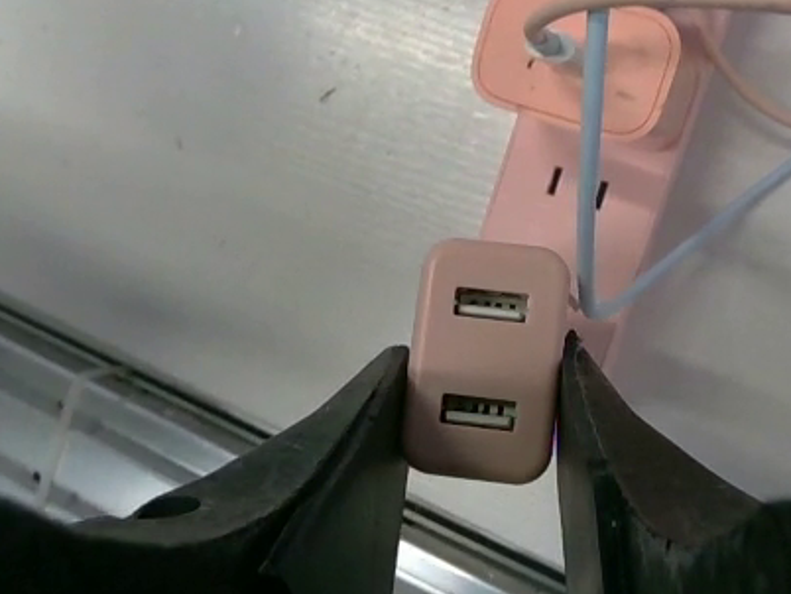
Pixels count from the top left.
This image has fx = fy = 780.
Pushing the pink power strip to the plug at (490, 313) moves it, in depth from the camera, closer
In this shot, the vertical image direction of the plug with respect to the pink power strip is down.
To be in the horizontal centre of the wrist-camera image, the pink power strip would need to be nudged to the left.
